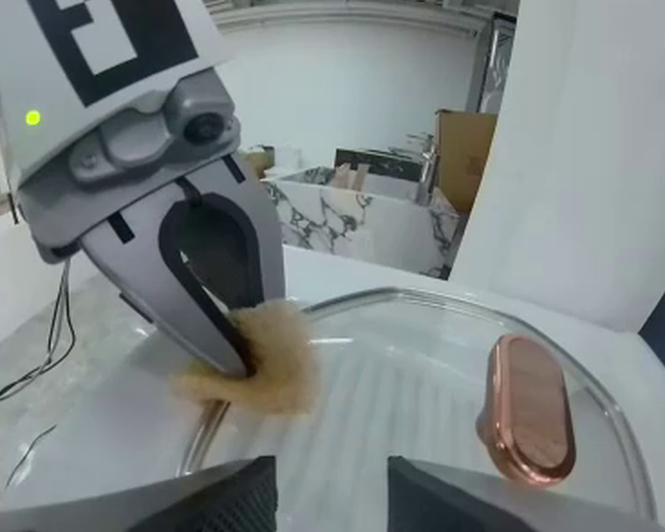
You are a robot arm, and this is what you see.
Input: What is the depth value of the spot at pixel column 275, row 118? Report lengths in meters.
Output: about 3.579 m
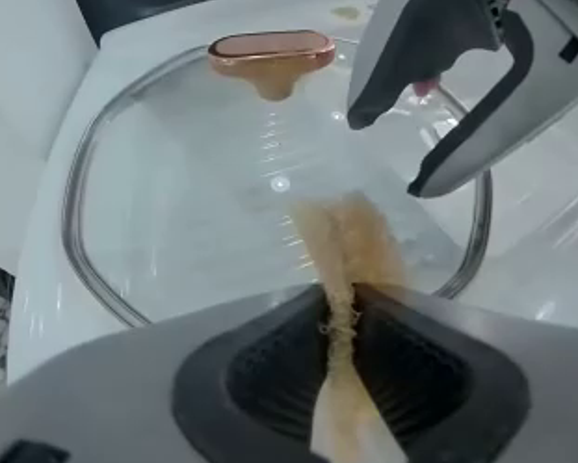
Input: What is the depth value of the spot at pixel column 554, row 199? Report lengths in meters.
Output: about 0.142 m
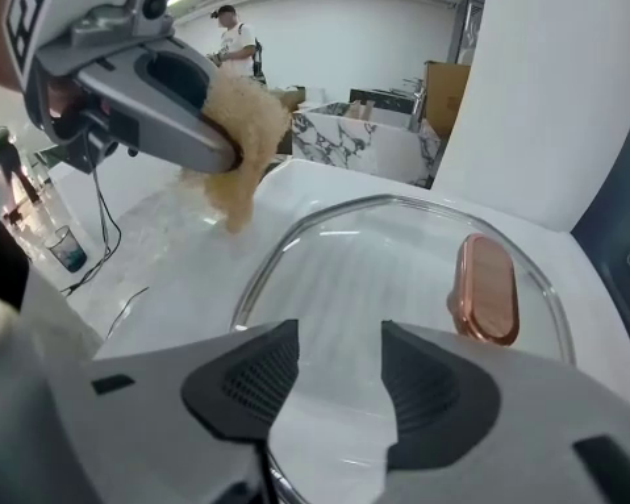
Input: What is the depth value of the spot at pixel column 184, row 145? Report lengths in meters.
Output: about 0.086 m
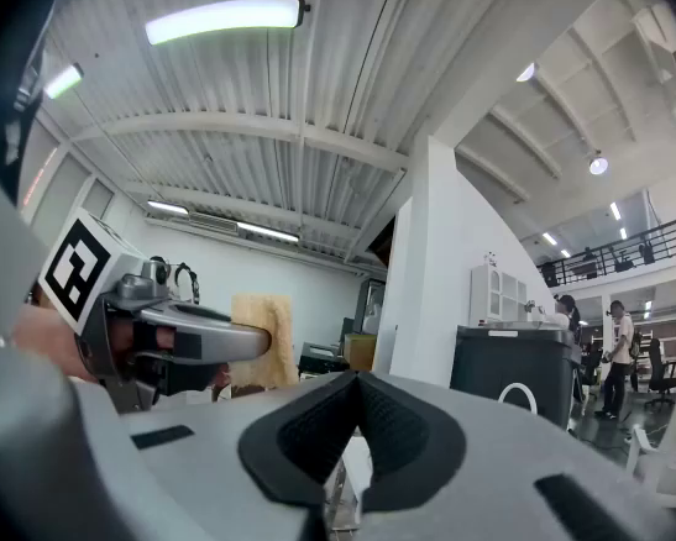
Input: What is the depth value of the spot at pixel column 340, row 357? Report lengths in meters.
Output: about 2.042 m
